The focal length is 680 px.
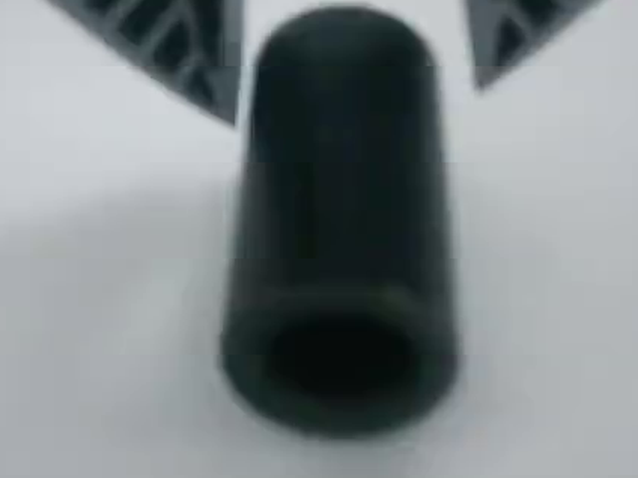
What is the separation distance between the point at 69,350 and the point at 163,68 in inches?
4.94

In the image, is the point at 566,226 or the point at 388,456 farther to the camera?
the point at 388,456

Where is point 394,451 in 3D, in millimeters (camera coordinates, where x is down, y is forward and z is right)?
(68, 224, 24)

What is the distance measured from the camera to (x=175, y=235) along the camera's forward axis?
0.510 ft

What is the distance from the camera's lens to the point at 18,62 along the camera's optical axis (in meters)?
0.125

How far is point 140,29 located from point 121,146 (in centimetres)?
6.6

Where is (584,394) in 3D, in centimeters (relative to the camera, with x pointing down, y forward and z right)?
(4.5, 20.5, 7.8)

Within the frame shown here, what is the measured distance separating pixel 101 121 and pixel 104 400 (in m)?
0.099

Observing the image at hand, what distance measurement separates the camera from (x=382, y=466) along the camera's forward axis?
22.9 centimetres

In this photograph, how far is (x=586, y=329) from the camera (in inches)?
7.23

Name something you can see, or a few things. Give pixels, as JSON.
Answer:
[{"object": "black sleeve", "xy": [342, 227]}]

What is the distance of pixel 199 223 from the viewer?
153 millimetres

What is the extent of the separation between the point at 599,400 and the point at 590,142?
9.9cm

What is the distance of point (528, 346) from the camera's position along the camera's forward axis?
7.39 inches

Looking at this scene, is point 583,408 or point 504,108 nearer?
point 504,108

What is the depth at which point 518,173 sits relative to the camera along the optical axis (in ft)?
0.477

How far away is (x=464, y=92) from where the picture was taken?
0.431 ft
